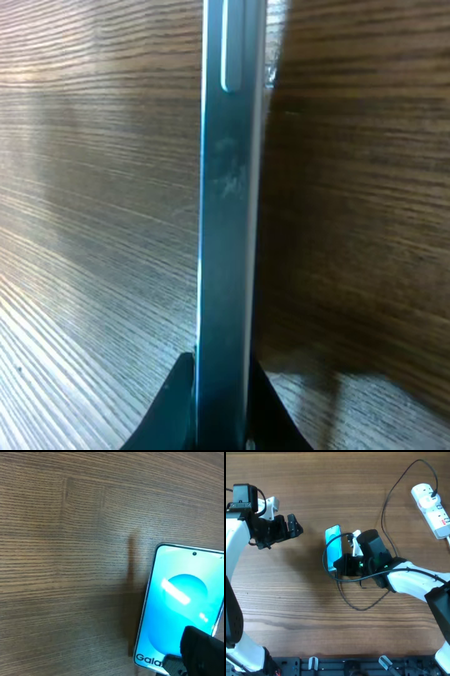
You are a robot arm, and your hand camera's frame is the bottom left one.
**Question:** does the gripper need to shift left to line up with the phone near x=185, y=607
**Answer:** No.

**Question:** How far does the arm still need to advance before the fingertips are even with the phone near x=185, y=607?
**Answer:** 90 millimeters.

